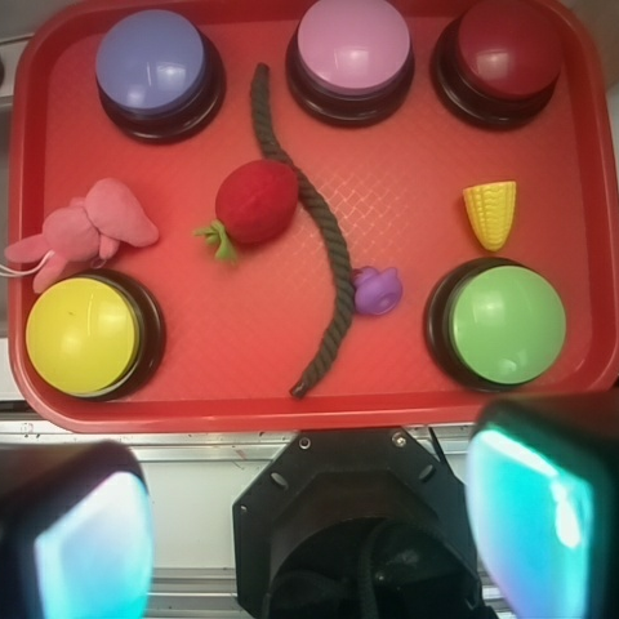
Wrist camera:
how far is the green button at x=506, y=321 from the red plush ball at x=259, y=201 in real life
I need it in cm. approximately 17.0 centimetres
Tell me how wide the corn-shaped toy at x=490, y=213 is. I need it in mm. approximately 29 millimetres
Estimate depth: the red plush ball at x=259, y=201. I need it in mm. approximately 264 millimetres
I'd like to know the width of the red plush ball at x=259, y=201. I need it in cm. approximately 5.6 centimetres
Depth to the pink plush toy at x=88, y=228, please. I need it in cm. approximately 27.0 centimetres
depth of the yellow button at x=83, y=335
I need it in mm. approximately 257 millimetres
